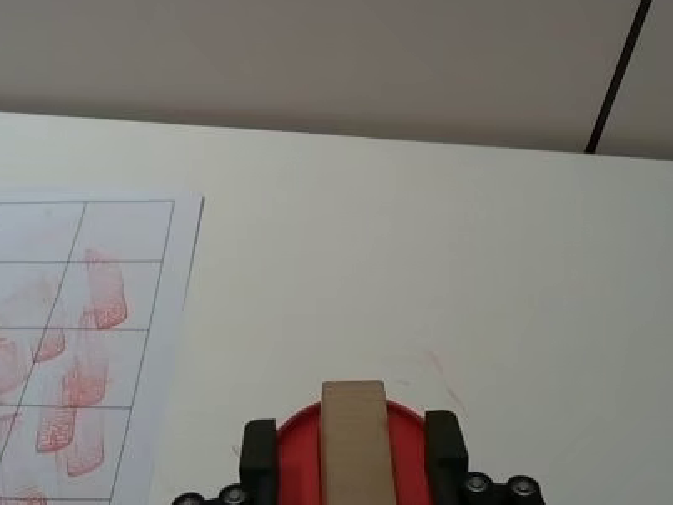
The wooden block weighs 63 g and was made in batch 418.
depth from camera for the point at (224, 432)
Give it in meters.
0.224 m
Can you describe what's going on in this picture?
A black two-fingered gripper is at the bottom of the view, with a wooden block and a round red object between its fingers. They are over a white surface, and to the left lies a sheet of paper with a printed grid covered in reddish smudges. Behind the surface is a plain greyish-beige area with a dark line running across it.
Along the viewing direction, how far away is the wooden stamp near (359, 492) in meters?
0.158 m
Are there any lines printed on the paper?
Yes, the paper has a grid of thin dark lines.
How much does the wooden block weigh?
The wooden block weighs 63 g.
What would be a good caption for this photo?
A robot gripper with a wooden block beside a sheet of red-smudged paper.
